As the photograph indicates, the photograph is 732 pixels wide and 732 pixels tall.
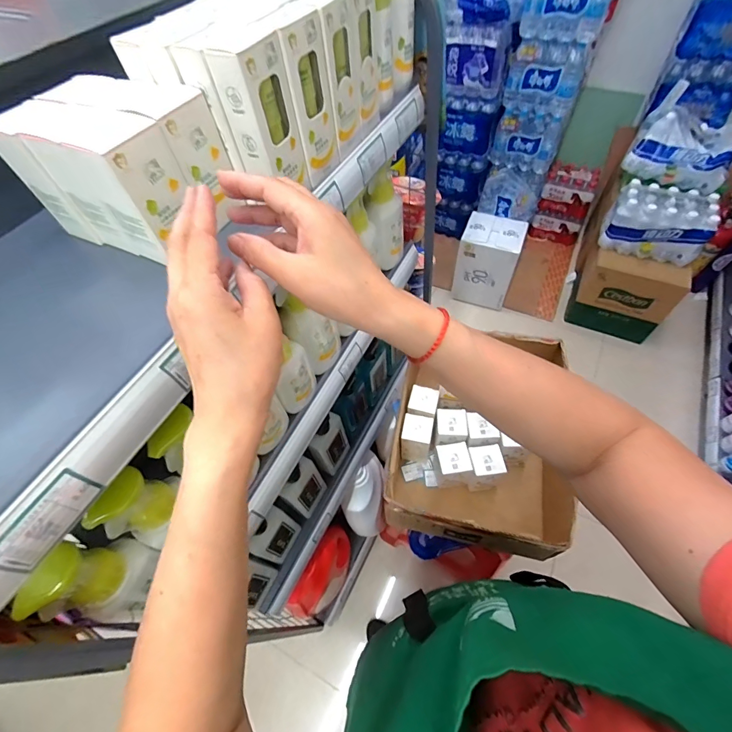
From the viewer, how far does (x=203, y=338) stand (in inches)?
8.54

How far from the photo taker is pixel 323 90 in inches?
13.90

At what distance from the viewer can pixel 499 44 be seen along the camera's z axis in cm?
147.9

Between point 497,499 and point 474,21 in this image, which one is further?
point 474,21

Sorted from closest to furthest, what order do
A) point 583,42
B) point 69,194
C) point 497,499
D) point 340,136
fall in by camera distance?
point 69,194, point 340,136, point 497,499, point 583,42

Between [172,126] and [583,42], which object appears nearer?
[172,126]

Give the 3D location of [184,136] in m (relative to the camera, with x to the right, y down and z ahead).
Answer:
(-0.148, -0.188, 0.309)

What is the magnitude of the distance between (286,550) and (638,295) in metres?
1.699

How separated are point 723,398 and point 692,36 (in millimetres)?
1413

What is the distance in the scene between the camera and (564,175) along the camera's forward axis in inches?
77.42

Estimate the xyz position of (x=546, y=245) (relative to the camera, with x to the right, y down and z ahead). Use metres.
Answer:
(1.076, -0.720, 2.254)

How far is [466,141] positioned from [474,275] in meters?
0.627

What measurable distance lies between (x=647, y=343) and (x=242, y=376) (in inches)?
84.05

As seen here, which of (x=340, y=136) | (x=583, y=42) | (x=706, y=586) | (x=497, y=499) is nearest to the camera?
(x=706, y=586)

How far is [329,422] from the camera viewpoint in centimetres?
74.6

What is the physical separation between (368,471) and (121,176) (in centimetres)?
83.9

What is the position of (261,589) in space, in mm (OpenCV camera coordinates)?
(-198, 425, 719)

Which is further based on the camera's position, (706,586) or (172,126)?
(172,126)

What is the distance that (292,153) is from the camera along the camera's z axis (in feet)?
1.157

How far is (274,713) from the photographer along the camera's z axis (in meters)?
1.140

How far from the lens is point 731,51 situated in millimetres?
1521

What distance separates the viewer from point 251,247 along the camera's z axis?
25.3 cm

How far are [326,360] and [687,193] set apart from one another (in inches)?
70.86
